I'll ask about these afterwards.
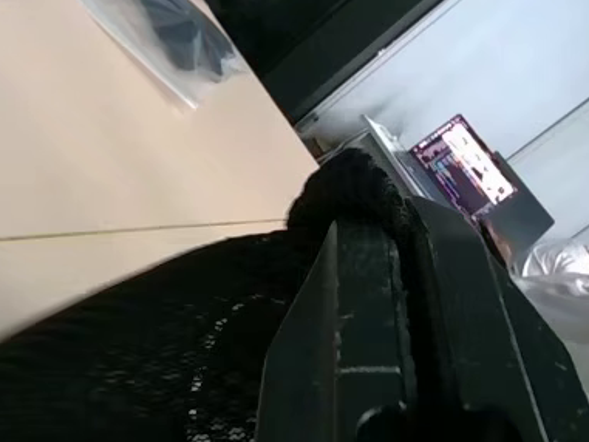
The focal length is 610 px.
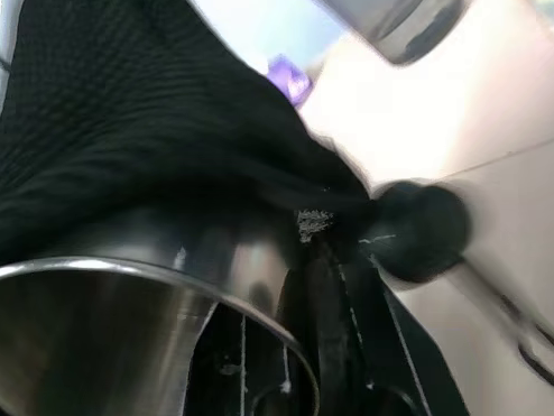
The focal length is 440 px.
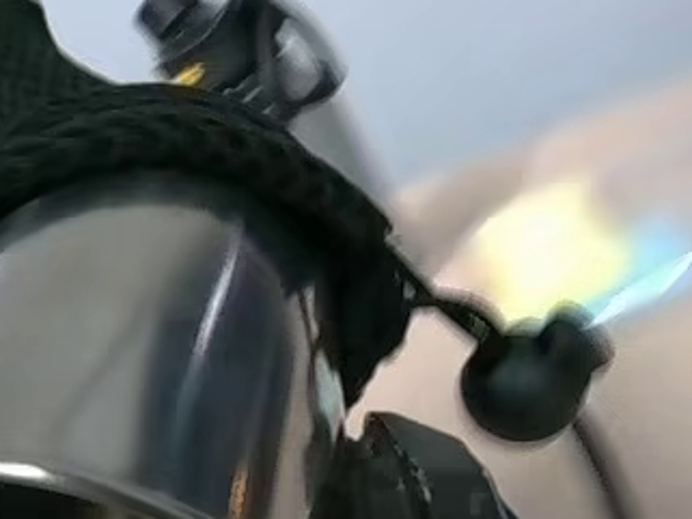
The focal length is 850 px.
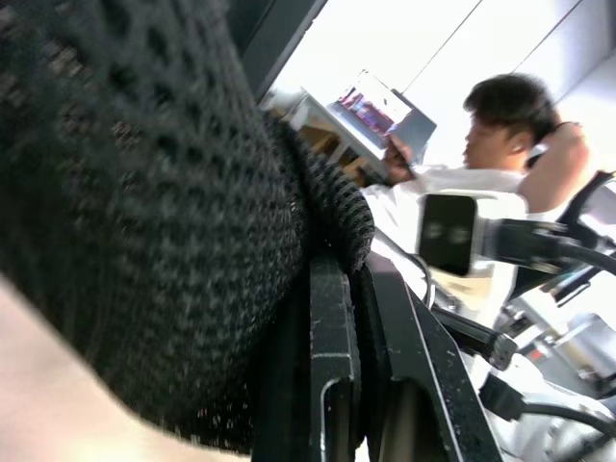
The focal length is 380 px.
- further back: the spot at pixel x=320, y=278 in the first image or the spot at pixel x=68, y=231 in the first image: the spot at pixel x=68, y=231 in the first image
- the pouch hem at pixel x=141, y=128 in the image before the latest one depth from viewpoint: 9.0 centimetres
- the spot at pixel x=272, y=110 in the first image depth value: 74.0 centimetres
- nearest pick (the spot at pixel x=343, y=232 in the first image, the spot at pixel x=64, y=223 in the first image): the spot at pixel x=343, y=232 in the first image
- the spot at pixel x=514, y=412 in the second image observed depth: 13.8 centimetres
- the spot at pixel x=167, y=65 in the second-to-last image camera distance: 44.3 centimetres
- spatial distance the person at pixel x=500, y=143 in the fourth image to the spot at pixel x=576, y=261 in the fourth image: 86.5 centimetres
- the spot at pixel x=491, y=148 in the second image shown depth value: 23.6 centimetres
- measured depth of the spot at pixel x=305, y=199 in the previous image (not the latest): 9.8 centimetres
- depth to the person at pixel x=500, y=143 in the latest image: 91.1 centimetres
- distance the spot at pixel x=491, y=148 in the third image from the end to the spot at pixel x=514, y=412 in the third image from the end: 14.1 centimetres
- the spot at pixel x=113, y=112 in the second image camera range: 7.3 centimetres
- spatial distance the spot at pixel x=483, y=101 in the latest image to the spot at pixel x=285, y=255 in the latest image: 99.9 centimetres
